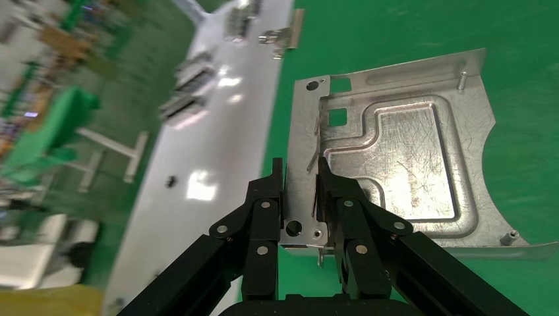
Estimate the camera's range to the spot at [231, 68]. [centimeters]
69.8 centimeters
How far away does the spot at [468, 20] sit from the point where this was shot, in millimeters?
273 millimeters
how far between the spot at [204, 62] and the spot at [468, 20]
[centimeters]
63.4 centimeters
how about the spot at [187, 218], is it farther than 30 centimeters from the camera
yep
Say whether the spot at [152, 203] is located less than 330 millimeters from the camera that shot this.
nope
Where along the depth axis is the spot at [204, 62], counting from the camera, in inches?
30.0 inches
